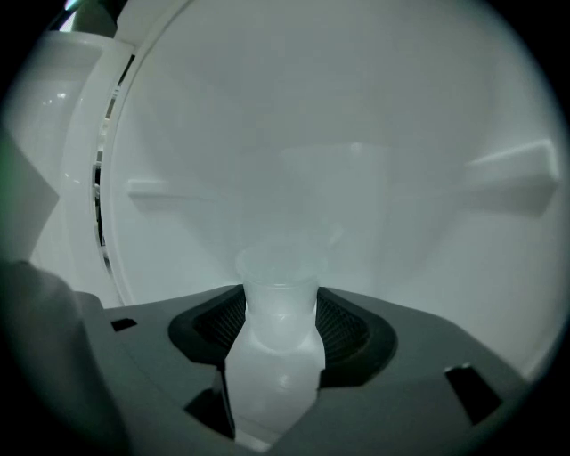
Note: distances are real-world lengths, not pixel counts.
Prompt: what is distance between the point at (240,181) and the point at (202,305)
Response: About 13.6 centimetres

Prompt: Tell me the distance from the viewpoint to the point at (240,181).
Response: About 15.4 centimetres

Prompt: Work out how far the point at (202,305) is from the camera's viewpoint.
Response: About 5.7 centimetres

